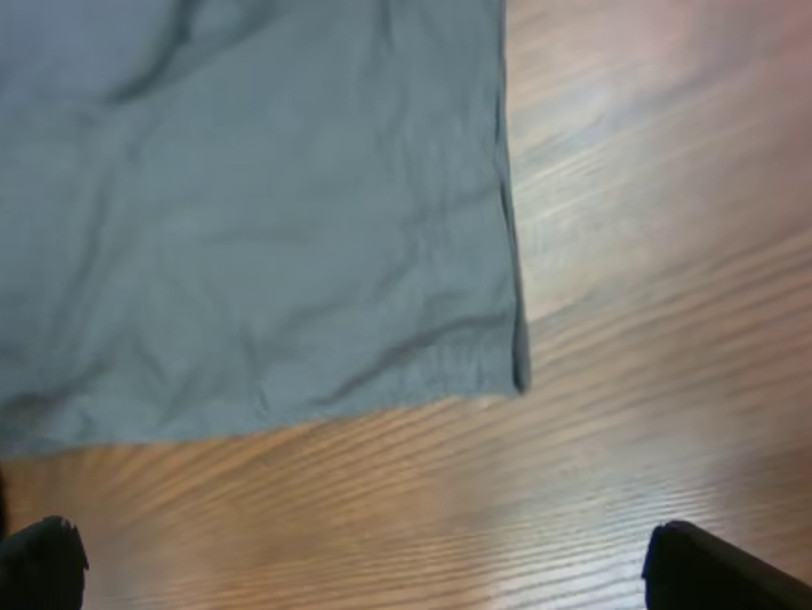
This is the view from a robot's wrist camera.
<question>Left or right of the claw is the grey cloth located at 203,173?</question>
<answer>left</answer>
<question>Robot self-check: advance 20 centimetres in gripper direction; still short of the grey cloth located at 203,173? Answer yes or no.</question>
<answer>yes</answer>
